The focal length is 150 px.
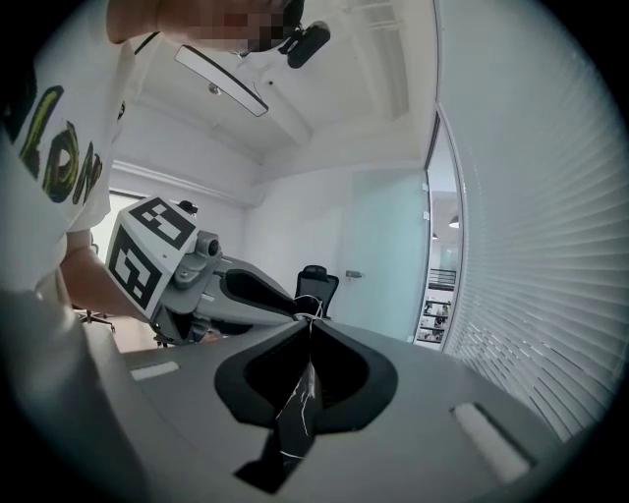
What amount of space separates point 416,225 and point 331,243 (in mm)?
1084

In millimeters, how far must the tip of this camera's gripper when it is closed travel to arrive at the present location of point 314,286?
1680

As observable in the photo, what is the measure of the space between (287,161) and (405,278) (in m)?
2.769

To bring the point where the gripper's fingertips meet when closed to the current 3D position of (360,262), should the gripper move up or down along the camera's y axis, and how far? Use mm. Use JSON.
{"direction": "down", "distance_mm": 129}

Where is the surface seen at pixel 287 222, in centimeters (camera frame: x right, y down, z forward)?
(-44.6, -42.8, 240.9)

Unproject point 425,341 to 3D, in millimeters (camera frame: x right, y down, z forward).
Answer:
(1503, 1267, 1536)

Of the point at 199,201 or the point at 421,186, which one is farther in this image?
the point at 199,201

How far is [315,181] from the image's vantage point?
7.271 feet

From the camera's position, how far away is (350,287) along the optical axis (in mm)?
1828

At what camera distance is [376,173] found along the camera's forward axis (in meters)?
1.766

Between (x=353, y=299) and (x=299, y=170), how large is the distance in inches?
88.12

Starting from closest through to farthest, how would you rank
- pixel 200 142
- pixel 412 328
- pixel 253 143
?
pixel 412 328, pixel 200 142, pixel 253 143

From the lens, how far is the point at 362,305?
174.1 centimetres

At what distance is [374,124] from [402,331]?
299.9cm

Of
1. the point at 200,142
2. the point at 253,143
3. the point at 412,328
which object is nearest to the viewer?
the point at 412,328

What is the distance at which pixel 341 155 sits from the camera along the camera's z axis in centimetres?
205.8

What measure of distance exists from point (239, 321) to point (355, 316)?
192.8 centimetres

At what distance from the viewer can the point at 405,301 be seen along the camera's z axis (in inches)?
59.73

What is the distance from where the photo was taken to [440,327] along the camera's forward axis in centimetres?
150.8

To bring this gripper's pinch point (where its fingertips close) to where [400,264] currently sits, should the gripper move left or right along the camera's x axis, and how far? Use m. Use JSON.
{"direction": "right", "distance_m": 1.009}

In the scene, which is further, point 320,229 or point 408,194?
point 320,229

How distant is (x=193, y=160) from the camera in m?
1.827

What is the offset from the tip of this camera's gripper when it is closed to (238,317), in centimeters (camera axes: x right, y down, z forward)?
(-6.2, 1.0, 1.2)

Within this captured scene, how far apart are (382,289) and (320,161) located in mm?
2120

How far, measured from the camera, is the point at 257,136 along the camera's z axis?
242.2 cm

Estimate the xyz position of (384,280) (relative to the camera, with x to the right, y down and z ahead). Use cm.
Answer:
(83.8, 38.4, 164.6)

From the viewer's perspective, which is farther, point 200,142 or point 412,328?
point 200,142
